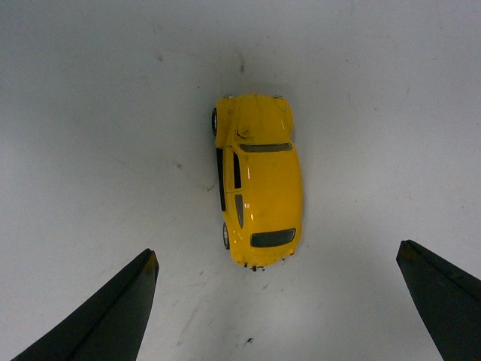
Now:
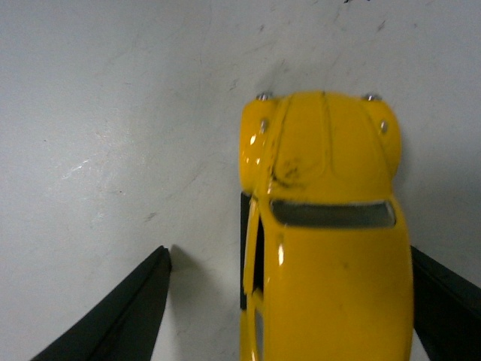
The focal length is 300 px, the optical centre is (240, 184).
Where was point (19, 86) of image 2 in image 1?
[29, 282]
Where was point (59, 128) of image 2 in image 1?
[47, 314]
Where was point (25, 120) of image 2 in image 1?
[24, 305]
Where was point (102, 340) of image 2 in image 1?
on the gripper
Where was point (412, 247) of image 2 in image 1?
on the gripper
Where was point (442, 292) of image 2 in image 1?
on the gripper
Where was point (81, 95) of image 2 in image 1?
[70, 298]
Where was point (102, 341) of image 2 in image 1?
on the gripper
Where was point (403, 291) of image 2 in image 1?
on the gripper
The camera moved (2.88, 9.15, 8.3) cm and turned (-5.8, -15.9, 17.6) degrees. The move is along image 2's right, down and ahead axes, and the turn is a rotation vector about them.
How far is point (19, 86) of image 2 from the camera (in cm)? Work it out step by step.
Same point in image 1: (29, 282)
Lens distortion: small
Corrected for the turn = (29, 282) rotated by (5.8, 15.9, -17.6) degrees = (166, 278)
Disparity in y = 278 - 86 = 192 px
Pixels from centre = 278 - 184 = 94 px
Depth = (focal length * move down - pixels from centre * move ahead) / disparity = (300 * 9.15 - 94 * 8.3) / 192 = (2745 - 780.2) / 192 = 1964.8 / 192 = 10.2 cm
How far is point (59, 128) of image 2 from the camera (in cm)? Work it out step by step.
Same point in image 1: (47, 314)
Lens distortion: small
Corrected for the turn = (47, 314) rotated by (5.8, 15.9, -17.6) degrees = (188, 301)
Disparity in y = 301 - 128 = 173 px
Pixels from centre = 301 - 184 = 117 px
Depth = (focal length * move down - pixels from centre * move ahead) / disparity = (300 * 9.15 - 117 * 8.3) / 173 = (2745 - 971.1) / 173 = 1773.9 / 173 = 10.3 cm
